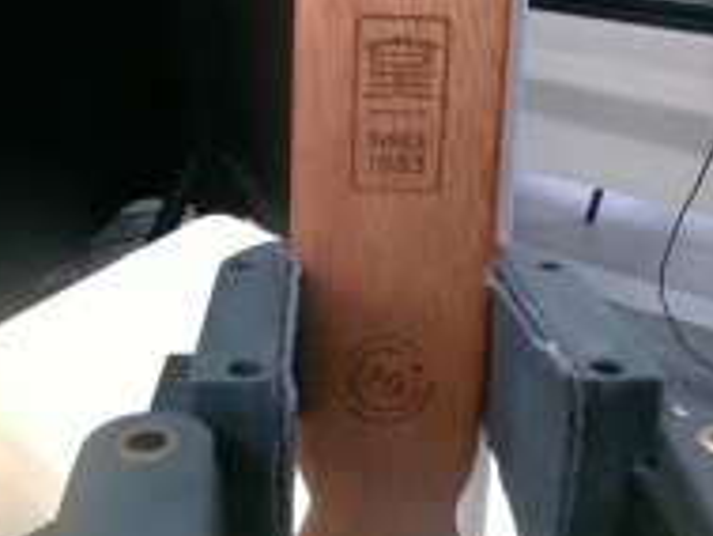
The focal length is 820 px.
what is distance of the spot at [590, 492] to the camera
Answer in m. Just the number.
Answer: 0.074
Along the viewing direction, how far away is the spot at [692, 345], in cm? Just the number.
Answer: 171.9
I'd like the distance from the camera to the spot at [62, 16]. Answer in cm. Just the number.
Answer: 153.2
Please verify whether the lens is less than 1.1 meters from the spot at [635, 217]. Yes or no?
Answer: No
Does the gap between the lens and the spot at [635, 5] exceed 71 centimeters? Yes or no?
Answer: Yes
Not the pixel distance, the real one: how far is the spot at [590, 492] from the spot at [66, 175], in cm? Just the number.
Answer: 172.7
